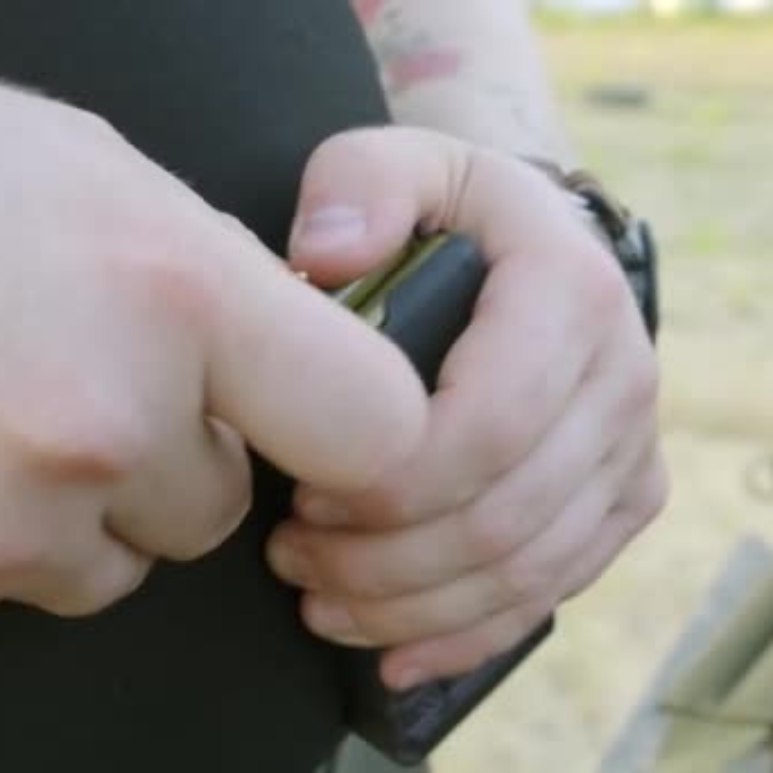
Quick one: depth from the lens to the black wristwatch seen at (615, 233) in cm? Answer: 60.8cm.
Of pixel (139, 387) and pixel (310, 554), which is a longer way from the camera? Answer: Pixel (310, 554).
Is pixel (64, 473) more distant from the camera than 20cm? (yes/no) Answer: Yes.
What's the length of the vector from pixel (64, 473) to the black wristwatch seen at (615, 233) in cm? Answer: 22.1cm.
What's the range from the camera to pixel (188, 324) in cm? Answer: 42.8cm.
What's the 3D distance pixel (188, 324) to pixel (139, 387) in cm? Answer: 1.4cm.
